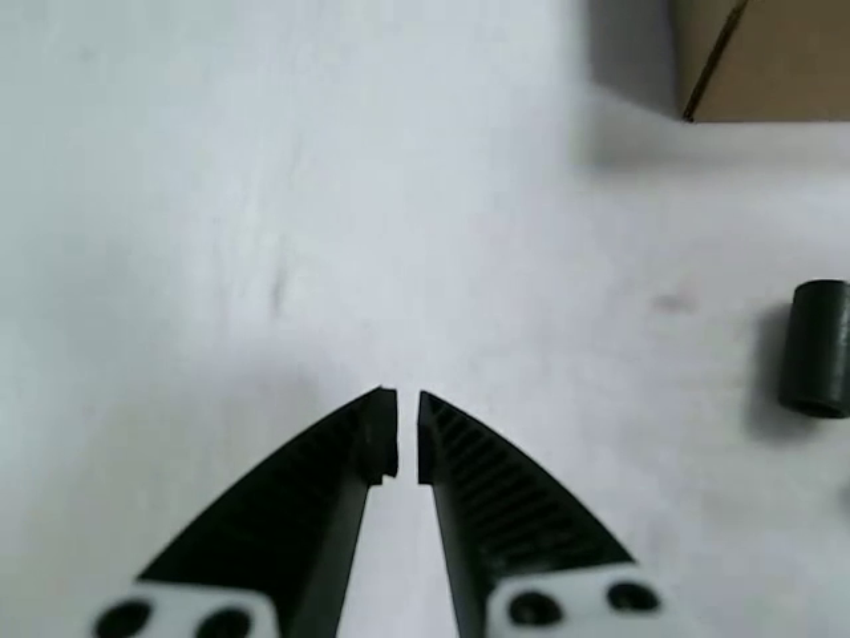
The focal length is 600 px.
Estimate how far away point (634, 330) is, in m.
0.177
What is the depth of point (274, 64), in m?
0.231
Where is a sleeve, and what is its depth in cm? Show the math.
Location: (813, 348)
Edge pixels: (812, 281), (812, 416)
Apparent size = 416 − 281 = 135 px
Actual size ≈ 3.6 cm
Distance from the camera = focal length × actual size / apparent size = 600 × 3.6 / 135 = 16.0 cm
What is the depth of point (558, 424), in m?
0.170
